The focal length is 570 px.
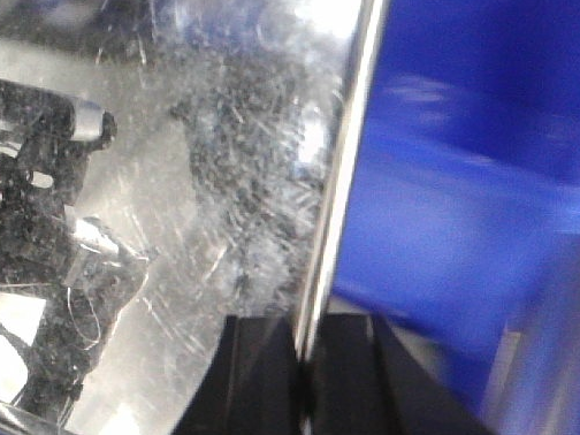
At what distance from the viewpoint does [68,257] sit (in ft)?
0.525

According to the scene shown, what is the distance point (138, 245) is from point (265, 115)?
0.158 feet

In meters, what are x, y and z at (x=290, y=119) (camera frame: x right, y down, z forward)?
(0.000, -0.024, 0.140)

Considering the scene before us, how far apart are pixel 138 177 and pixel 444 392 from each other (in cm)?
10.1

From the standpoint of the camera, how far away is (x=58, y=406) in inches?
6.12

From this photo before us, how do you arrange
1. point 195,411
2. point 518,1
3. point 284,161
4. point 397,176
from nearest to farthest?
point 195,411, point 284,161, point 397,176, point 518,1

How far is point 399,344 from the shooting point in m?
0.101

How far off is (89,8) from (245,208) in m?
0.078

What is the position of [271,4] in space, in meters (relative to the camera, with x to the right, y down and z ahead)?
(-0.005, -0.053, 0.141)

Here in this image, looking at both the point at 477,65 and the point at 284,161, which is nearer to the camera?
the point at 284,161

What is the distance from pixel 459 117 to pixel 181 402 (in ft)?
1.845

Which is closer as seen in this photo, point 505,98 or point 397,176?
point 397,176

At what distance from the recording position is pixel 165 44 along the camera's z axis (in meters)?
0.156

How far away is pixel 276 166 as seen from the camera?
0.140m

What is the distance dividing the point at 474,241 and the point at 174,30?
0.800 feet

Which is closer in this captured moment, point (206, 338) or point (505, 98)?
point (206, 338)

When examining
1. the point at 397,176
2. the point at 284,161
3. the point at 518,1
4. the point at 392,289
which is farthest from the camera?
the point at 518,1

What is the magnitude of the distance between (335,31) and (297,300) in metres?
0.067

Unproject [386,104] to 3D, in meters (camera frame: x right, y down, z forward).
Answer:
(0.112, -0.133, 0.662)

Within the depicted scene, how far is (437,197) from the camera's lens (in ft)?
1.076

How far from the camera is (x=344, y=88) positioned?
0.138 meters

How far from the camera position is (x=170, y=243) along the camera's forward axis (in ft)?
0.487

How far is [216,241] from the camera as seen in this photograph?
0.143 m
